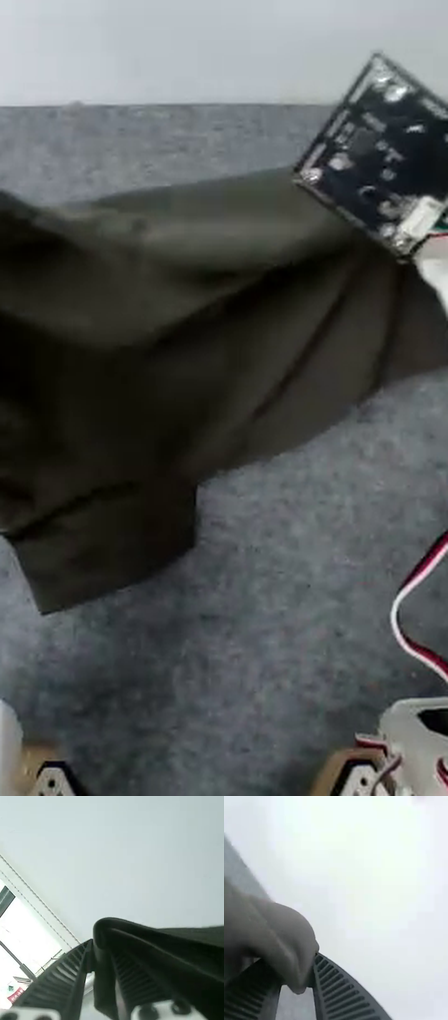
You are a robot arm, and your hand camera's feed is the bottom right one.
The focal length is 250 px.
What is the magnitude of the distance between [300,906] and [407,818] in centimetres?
28.3

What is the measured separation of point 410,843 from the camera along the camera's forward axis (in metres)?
0.45

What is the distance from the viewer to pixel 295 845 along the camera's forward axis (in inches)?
19.61

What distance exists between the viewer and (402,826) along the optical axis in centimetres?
44.1

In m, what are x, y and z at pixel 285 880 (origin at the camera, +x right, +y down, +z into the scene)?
(-0.111, -0.061, 0.539)

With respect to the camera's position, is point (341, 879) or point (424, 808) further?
point (341, 879)

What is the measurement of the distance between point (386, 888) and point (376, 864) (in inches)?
1.98

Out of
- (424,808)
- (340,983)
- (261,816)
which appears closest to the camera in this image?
(340,983)

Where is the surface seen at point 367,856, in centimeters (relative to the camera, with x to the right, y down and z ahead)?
(5.9, -9.7, 48.1)

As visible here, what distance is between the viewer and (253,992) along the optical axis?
94 millimetres

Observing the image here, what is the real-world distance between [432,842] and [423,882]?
7.2cm

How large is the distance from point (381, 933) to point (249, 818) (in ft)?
1.19

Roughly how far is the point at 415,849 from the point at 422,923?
0.15m

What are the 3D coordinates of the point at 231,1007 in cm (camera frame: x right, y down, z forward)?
(-3.7, 3.5, 8.4)

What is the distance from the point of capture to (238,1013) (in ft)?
0.27

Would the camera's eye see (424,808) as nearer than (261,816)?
Yes

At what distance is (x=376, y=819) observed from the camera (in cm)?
44.5

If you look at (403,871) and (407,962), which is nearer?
(403,871)

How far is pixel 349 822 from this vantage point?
1.498ft

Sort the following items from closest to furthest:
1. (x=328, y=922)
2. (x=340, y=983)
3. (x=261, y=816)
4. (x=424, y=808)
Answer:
1. (x=340, y=983)
2. (x=424, y=808)
3. (x=261, y=816)
4. (x=328, y=922)

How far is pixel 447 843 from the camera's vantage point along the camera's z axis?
437mm

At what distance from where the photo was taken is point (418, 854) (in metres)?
0.46

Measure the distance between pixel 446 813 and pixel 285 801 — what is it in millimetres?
276
